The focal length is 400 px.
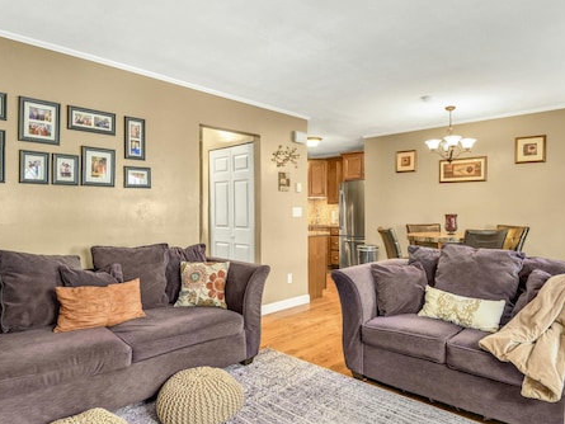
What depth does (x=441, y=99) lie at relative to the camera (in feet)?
14.4

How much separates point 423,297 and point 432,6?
1.93 m

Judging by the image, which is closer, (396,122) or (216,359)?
(216,359)

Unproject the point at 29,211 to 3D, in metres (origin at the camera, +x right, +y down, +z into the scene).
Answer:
(-1.84, -0.01, 2.98)

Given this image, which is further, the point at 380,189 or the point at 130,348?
the point at 380,189

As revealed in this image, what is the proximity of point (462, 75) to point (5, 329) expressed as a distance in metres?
4.01

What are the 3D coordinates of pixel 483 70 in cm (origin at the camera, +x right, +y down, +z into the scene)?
(178, -125, 345)

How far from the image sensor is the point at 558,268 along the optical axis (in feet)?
8.20

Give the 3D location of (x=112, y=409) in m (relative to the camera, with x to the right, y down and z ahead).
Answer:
(-0.97, 1.13, 2.32)

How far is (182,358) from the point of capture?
8.61ft

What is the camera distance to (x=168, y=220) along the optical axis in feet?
12.5

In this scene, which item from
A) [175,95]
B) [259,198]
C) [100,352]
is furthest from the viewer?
[259,198]

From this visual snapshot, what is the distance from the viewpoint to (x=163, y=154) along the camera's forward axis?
3.77 meters

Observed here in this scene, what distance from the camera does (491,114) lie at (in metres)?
5.07

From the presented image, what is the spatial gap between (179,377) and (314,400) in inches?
32.6

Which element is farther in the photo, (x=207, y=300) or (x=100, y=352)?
(x=207, y=300)

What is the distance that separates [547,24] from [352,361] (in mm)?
2623

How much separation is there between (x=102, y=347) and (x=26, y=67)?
2117 millimetres

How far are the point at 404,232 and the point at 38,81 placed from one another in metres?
5.01

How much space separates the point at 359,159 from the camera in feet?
24.3

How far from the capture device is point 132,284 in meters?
2.84

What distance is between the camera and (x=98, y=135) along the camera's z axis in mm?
3355

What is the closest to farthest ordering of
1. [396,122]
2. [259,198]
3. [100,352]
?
[100,352] < [259,198] < [396,122]
